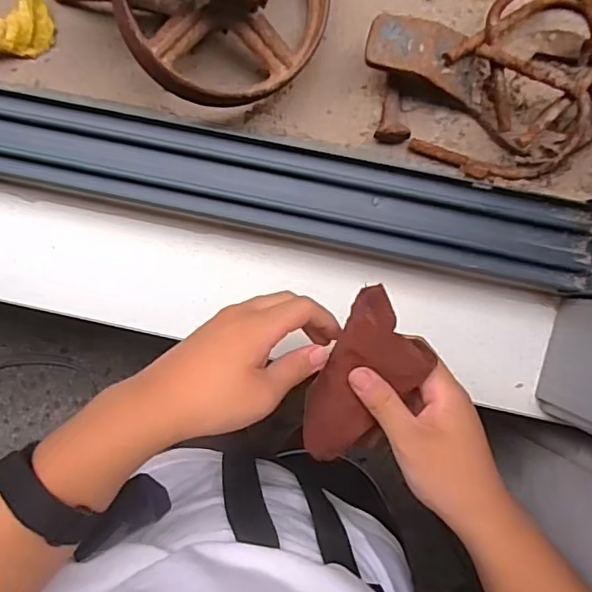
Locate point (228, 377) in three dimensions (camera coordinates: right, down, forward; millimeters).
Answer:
(-41, 49, 325)

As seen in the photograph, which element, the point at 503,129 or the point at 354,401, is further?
the point at 503,129

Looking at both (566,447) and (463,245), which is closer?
(463,245)

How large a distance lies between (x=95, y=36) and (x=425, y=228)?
35.0cm

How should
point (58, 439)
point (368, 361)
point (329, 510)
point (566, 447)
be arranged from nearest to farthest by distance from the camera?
point (58, 439)
point (368, 361)
point (329, 510)
point (566, 447)

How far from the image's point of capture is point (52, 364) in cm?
137.1

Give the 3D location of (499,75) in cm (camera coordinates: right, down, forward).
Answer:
(16.5, -18.1, 48.1)

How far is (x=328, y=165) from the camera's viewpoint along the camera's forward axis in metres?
0.514

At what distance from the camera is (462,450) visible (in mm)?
367

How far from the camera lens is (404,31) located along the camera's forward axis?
474 millimetres

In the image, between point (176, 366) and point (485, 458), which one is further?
point (485, 458)

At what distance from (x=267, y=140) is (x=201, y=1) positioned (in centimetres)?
12.7

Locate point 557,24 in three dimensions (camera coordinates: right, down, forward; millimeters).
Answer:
(230, -241, 525)

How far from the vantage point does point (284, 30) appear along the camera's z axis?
50.1 cm

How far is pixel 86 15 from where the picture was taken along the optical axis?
0.507 metres

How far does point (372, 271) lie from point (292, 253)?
7.2 cm

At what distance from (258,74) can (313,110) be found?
0.061 metres

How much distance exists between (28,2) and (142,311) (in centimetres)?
29.6

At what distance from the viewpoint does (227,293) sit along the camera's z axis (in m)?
0.495

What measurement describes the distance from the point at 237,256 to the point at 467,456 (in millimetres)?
252

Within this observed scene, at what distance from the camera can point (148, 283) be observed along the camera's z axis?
490 mm

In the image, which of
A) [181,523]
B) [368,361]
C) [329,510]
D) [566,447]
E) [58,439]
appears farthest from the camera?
[566,447]

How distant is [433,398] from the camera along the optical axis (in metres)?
0.380
